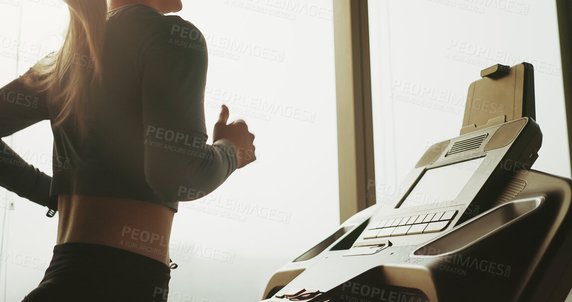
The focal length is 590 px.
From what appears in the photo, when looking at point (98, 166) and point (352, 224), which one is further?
point (352, 224)

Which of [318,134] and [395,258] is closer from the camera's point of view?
[395,258]

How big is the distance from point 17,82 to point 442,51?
6.87 feet

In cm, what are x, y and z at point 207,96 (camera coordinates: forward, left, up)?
(228, 31, 21)

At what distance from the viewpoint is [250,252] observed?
7.63 feet

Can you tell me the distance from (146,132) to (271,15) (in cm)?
172

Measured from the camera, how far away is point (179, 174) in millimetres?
867

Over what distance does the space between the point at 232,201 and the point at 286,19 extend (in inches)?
32.4

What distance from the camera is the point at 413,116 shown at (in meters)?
2.66

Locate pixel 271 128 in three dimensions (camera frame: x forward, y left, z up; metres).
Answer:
(2.40, 0.06, 0.09)

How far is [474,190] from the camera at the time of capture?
3.45 ft

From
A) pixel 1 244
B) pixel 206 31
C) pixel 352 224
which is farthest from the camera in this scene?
pixel 206 31

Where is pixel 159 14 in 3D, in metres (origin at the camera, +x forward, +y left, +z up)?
(0.94, 0.21, 0.22)

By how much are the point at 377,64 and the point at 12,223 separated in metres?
1.63

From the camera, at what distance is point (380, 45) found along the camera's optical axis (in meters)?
2.68

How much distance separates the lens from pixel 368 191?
250cm

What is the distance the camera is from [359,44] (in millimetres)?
2592

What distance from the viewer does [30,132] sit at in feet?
6.76

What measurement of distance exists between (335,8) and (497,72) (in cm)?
152

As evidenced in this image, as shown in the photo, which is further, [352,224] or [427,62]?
[427,62]

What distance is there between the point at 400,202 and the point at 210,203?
1132mm

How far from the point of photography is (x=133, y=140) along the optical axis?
916 mm

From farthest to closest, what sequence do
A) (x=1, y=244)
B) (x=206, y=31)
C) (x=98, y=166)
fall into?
1. (x=206, y=31)
2. (x=1, y=244)
3. (x=98, y=166)
